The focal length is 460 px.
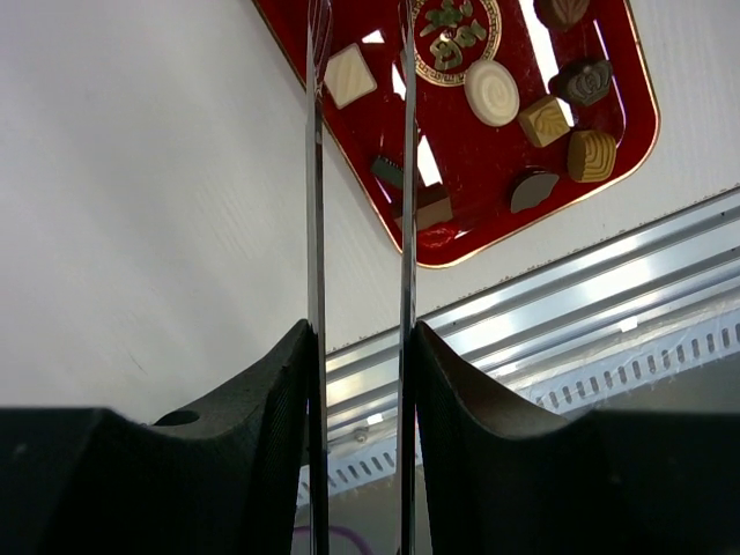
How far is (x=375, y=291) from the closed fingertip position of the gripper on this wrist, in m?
0.169

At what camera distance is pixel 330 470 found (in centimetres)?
38.2

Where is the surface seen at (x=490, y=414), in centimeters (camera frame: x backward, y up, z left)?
(-7.7, -2.3, -2.0)

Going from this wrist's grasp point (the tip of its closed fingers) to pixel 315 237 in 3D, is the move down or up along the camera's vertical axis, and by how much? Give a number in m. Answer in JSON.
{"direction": "up", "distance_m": 0.046}

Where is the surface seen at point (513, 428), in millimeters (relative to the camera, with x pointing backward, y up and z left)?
(-66, -22, -21)

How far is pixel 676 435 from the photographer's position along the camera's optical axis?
0.111 feet

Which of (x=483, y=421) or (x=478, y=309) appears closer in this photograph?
(x=483, y=421)

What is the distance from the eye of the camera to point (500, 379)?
1.146ft

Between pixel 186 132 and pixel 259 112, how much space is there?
0.046 meters

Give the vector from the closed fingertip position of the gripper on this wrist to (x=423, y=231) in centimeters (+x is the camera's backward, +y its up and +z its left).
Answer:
(-13.5, 4.8, -3.6)

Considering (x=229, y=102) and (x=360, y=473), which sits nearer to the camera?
(x=229, y=102)

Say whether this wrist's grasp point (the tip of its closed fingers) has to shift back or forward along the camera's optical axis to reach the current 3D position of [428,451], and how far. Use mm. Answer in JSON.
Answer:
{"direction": "back", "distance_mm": 47}

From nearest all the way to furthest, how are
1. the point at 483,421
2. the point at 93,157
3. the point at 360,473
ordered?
the point at 483,421 < the point at 93,157 < the point at 360,473

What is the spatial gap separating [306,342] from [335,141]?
16.0 centimetres

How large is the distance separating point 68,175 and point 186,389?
6.75 inches

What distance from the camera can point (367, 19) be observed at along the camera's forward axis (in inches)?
9.65

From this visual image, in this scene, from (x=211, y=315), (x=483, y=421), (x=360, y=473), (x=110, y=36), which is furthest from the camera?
(x=360, y=473)

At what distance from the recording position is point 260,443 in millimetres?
69

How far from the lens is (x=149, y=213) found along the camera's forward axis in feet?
0.954

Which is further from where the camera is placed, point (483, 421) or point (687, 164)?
point (687, 164)

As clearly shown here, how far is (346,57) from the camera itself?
0.239 m

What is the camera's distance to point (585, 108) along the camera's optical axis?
0.862 feet

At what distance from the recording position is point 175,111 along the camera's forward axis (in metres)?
0.266

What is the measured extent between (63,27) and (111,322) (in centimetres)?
18.7

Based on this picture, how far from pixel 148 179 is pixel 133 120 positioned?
0.035 metres

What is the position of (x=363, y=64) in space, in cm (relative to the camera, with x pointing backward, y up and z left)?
(-24.2, 11.5, 0.4)

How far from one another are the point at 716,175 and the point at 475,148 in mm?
158
